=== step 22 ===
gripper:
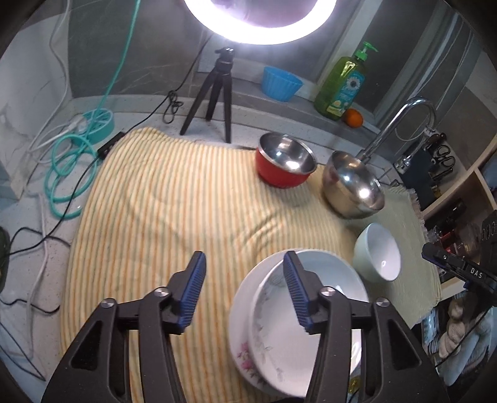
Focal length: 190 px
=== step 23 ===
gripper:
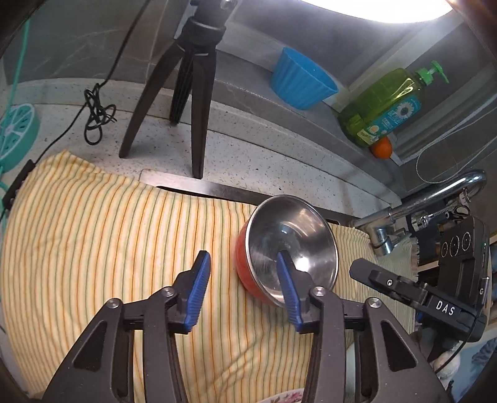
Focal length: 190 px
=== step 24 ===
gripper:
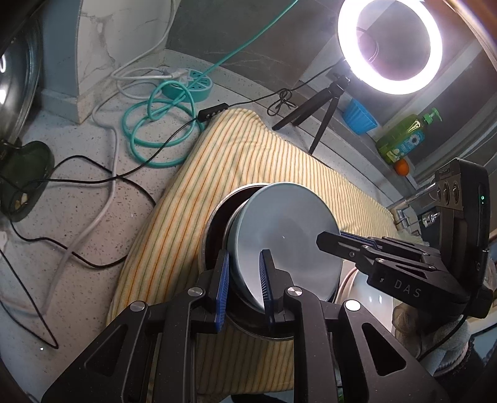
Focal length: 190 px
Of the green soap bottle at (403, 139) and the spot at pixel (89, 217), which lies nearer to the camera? The green soap bottle at (403, 139) and the spot at pixel (89, 217) differ in depth, and the closer of them is the spot at pixel (89, 217).
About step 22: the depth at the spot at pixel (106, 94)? In camera coordinates, the spot at pixel (106, 94) has a depth of 9.9 inches.
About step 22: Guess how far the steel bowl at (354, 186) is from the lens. The steel bowl at (354, 186) appears at a camera distance of 14.0 inches.
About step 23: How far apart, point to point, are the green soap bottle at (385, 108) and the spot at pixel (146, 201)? The straight-line distance between the green soap bottle at (385, 108) and the spot at pixel (146, 201) is 15.5 inches.
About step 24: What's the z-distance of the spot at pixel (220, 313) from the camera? The spot at pixel (220, 313) sits 2.8 inches from the camera.
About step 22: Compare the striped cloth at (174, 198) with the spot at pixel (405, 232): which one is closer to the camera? Between the striped cloth at (174, 198) and the spot at pixel (405, 232), the one that comes first in depth is the striped cloth at (174, 198).
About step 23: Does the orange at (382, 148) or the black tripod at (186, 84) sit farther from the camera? Of the pair the orange at (382, 148) and the black tripod at (186, 84), the one farther out is the orange.
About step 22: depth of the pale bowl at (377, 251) The pale bowl at (377, 251) sits 11.3 inches from the camera.
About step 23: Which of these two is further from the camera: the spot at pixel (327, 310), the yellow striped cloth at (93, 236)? Out of the spot at pixel (327, 310) and the yellow striped cloth at (93, 236), the one further from the camera is the yellow striped cloth at (93, 236).
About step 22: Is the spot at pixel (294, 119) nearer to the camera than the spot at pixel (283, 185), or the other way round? Of the spot at pixel (294, 119) and the spot at pixel (283, 185), the one nearer the lens is the spot at pixel (283, 185).
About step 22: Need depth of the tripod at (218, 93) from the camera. The distance from the camera to the tripod at (218, 93) is 13.6 inches.
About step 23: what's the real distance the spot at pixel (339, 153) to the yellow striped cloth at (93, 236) The straight-line distance between the spot at pixel (339, 153) and the yellow striped cloth at (93, 236) is 16.2 inches.
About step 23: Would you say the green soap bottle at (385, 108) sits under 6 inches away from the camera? nope
